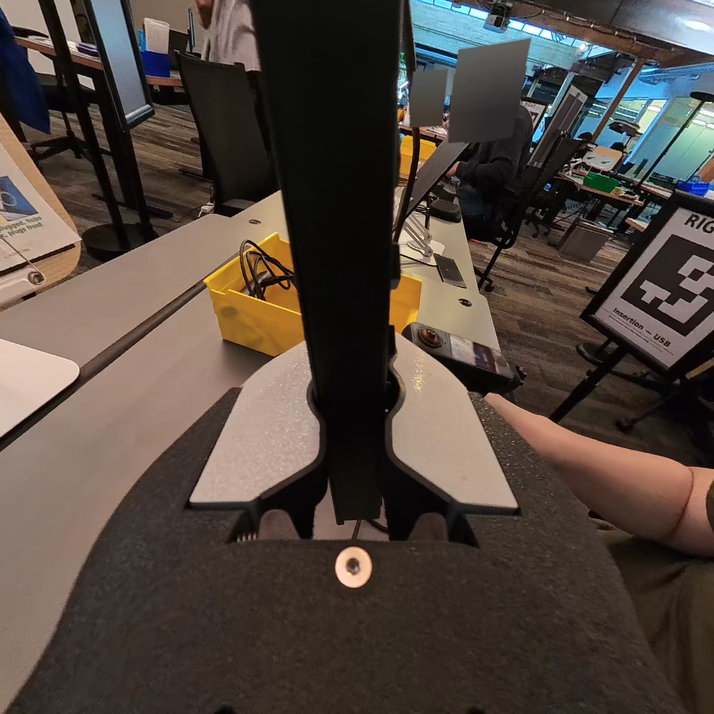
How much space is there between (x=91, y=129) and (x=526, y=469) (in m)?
2.18

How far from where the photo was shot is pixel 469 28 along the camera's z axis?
196.68 inches

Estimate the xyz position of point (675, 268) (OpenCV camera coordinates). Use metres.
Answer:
(0.654, -0.181, 0.615)

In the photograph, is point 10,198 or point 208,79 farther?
point 208,79

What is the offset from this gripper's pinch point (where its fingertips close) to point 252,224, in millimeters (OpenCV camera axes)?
(-277, -345, 654)

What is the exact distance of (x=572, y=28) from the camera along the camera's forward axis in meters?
4.69

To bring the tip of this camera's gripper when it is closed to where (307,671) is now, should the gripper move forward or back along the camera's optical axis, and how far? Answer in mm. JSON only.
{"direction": "back", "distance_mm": 105}

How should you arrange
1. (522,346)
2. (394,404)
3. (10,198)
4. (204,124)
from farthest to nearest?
(522,346)
(204,124)
(10,198)
(394,404)

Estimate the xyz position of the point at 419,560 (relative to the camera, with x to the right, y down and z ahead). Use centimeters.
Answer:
(1.1, 3.4, 5.0)

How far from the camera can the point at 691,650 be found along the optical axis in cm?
26.2

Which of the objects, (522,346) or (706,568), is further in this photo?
(522,346)

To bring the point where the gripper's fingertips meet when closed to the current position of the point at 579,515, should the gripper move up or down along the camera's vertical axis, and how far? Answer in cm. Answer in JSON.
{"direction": "down", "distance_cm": 4.1}

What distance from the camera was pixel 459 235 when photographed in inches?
48.78

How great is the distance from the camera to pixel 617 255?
4322 millimetres

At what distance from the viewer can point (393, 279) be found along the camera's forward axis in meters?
0.10

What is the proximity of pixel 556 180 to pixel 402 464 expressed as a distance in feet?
18.65

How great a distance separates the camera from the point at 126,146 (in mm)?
753

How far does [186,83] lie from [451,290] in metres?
1.11

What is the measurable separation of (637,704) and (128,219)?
2782 mm

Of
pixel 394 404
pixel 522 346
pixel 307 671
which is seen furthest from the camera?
pixel 522 346

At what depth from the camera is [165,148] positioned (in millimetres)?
3411

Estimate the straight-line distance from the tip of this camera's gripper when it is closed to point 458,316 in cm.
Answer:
58.6

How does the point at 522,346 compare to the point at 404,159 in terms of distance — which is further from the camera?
the point at 522,346

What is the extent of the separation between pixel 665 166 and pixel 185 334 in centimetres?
735.2

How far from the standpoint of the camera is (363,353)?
7.6 centimetres

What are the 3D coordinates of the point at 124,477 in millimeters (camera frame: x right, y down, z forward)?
(-229, 118, 295)

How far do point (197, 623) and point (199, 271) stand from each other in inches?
25.21
